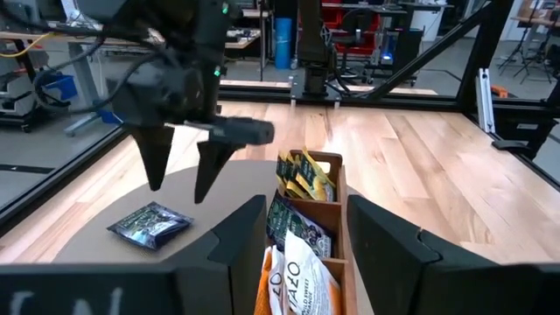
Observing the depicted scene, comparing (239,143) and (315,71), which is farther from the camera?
(315,71)

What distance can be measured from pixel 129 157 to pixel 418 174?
47.2 centimetres

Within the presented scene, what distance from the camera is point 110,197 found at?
0.381 meters

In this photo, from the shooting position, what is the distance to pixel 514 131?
0.676 m

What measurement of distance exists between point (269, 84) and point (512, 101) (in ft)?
2.026

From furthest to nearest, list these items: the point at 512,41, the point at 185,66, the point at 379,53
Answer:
1. the point at 512,41
2. the point at 379,53
3. the point at 185,66

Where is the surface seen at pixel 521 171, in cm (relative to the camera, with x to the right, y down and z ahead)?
(39.2, 2.0, 46.0)

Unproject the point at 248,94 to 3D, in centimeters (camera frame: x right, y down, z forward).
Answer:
(-8.4, -16.5, 71.1)

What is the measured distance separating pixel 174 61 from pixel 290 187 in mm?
168

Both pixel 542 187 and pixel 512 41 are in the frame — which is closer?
pixel 542 187

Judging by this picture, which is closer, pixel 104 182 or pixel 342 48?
pixel 104 182

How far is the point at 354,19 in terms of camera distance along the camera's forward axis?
3.322m

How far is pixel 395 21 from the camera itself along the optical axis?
3386 mm

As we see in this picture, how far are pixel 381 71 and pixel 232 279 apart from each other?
3.814 metres

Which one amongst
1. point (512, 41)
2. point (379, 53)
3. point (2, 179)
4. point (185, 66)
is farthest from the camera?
point (512, 41)

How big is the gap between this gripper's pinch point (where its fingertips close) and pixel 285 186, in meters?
0.199

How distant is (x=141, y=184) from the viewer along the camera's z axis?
0.409 meters

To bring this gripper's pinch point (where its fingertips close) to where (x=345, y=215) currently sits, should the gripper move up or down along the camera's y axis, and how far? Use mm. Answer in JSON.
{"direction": "down", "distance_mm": 37}

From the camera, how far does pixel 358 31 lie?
3354 millimetres

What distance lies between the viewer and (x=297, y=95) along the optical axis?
2.284 ft

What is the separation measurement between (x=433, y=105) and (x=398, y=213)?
43.6 cm

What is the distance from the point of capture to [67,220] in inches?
13.39

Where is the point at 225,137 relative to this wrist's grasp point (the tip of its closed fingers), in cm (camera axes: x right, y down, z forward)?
(-6.1, -3.9, 14.2)

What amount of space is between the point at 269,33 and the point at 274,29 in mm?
87

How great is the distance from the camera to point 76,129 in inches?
93.04

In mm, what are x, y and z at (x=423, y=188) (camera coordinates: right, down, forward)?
(208, 42, 414)

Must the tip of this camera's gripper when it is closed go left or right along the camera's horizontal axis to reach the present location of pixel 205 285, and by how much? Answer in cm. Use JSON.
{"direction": "left", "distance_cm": 2.3}
